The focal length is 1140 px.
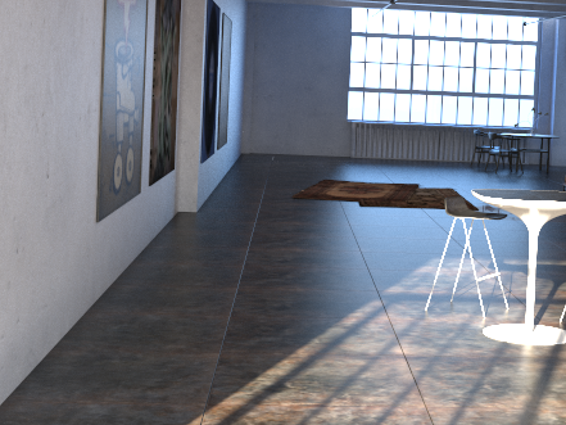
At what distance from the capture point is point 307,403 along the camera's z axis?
5.86 meters

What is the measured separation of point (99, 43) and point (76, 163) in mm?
1049

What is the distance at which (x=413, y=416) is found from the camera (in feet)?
18.5

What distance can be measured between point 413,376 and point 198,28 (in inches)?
334

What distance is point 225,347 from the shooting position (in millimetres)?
7070

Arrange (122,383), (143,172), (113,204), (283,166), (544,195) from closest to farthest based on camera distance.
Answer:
(122,383)
(544,195)
(113,204)
(143,172)
(283,166)

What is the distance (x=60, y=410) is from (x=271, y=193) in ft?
38.1

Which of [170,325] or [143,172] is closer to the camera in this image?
[170,325]

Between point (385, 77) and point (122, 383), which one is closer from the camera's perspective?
point (122, 383)

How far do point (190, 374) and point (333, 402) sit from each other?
3.03ft

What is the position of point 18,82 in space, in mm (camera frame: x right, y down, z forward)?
(-1283, -640, 5742)

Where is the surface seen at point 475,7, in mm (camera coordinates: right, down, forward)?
(4007, -4296, 23334)

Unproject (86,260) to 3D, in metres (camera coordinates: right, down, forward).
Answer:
(-1.31, 0.31, 7.96)

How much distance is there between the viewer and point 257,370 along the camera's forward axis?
6521 millimetres

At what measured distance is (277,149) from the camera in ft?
89.4

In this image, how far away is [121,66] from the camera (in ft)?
29.5

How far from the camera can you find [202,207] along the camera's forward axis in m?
14.9

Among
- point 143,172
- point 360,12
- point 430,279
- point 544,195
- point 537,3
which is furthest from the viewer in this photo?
point 360,12

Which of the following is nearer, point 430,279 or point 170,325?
point 170,325

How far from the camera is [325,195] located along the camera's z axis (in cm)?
1685

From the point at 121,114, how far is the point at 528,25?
19629 millimetres

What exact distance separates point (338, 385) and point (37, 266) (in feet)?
5.77

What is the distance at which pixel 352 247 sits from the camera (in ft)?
38.2
